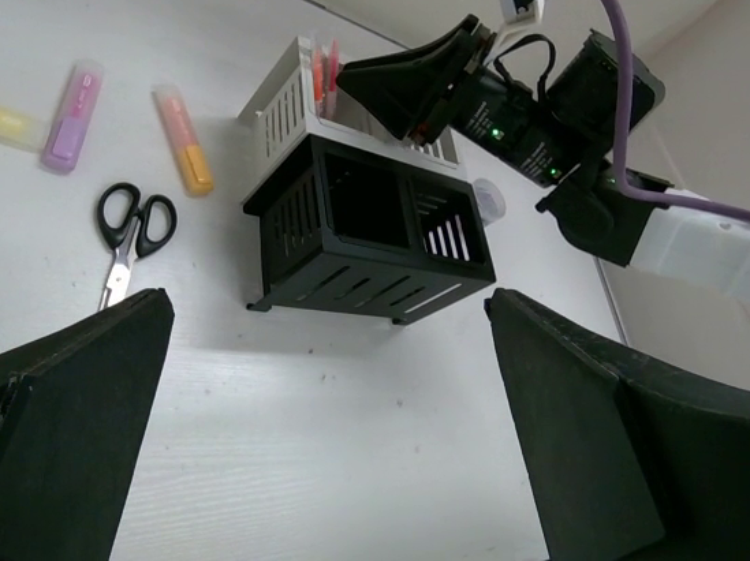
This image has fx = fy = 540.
Suppose you trimmed away the right half of the picture. Would most of the black-handled scissors remain?
yes
Would the black-handled scissors be left of centre in a horizontally flipped copy of this image?
no
